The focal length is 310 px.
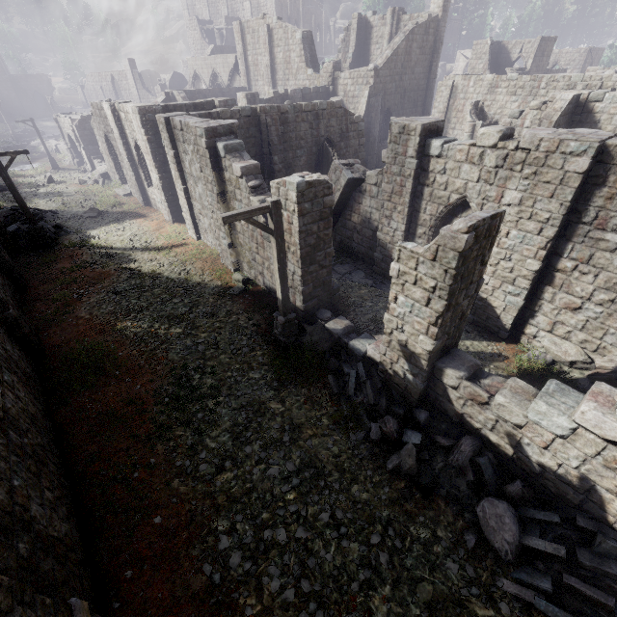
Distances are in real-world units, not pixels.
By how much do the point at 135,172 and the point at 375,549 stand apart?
81.9 feet

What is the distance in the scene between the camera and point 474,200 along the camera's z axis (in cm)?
976

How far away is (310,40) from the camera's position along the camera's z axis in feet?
102

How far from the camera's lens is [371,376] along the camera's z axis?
8.68m

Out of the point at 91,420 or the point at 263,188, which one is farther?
the point at 263,188

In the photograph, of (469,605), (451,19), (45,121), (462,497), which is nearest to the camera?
(469,605)

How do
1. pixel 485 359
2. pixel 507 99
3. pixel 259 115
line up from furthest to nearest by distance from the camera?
1. pixel 507 99
2. pixel 259 115
3. pixel 485 359

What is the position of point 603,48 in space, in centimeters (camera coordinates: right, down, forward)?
(3924, -3450, 4097)

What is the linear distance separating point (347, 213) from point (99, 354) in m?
11.3

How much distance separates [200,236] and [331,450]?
14.2 metres

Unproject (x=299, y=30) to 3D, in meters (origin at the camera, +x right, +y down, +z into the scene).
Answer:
(-0.90, -27.20, 30.17)

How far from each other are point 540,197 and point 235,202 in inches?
383

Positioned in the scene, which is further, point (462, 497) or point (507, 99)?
point (507, 99)

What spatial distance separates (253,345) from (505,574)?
8.00m

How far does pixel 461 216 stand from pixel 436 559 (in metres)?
9.64

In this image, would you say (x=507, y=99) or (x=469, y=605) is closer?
(x=469, y=605)

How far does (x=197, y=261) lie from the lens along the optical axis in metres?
15.3

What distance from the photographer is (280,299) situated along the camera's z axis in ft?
30.4

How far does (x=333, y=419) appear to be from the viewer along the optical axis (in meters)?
8.01

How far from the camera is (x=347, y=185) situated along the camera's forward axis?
526 inches

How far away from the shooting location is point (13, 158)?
48.5 ft

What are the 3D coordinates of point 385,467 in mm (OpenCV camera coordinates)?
(1738, 3596, 6996)

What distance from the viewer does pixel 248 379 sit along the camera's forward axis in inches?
360
